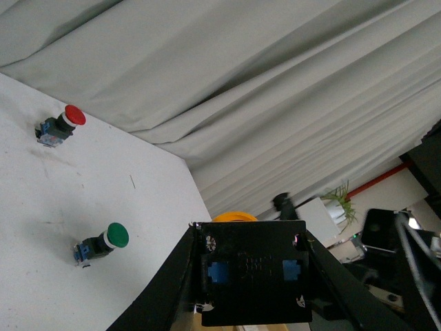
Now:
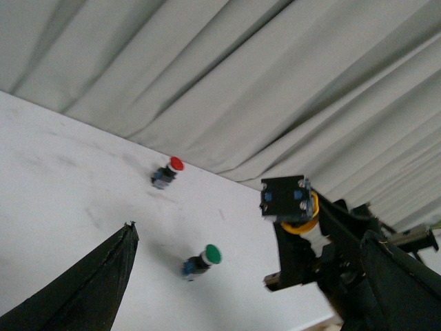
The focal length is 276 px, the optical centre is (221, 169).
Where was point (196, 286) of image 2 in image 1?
[93, 272]
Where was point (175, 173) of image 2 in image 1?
[72, 127]
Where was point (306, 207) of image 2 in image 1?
moved
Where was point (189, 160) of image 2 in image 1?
[94, 112]
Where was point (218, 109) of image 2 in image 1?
[138, 52]
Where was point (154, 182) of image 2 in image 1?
[40, 136]
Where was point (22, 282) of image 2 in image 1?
out of view
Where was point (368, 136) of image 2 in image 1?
[292, 111]
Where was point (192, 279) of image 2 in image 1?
[89, 264]
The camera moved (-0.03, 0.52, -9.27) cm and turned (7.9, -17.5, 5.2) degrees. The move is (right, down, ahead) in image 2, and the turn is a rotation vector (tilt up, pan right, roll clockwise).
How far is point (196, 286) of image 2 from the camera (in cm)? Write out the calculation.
Same point in image 1: (93, 272)
Lens distortion: small
Without the rotation = (93, 272) rotated by (-7.9, 17.5, -5.2) degrees = (192, 315)
Disparity in y = 315 - 286 = 29 px
Pixels from centre = 315 - 169 = 146 px
Depth = (focal length * move down - pixels from centre * move ahead) / disparity = (276 * 0.52 - 146 * (-9.27)) / 29 = (143.52 - (-1353.42)) / 29 = 1496.94 / 29 = 51.6 cm
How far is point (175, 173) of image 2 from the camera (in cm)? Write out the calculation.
Same point in image 1: (72, 127)
Lens distortion: small
Without the rotation = (72, 127) rotated by (-7.9, 17.5, -5.2) degrees = (168, 176)
Disparity in x = 168 - 175 = -7 px, too small to triangulate
Depth by eye: about 60.3 cm
